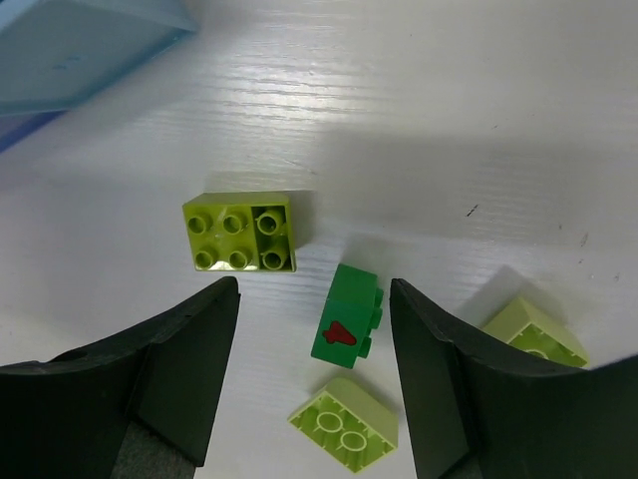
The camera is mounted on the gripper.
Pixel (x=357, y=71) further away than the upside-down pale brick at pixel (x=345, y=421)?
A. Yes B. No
B
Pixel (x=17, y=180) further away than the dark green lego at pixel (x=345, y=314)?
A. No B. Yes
B
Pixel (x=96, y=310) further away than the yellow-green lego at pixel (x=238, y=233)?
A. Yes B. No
A
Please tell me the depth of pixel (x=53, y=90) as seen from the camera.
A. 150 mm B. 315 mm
A
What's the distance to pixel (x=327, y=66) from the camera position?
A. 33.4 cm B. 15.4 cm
B
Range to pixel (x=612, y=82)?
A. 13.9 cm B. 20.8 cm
A
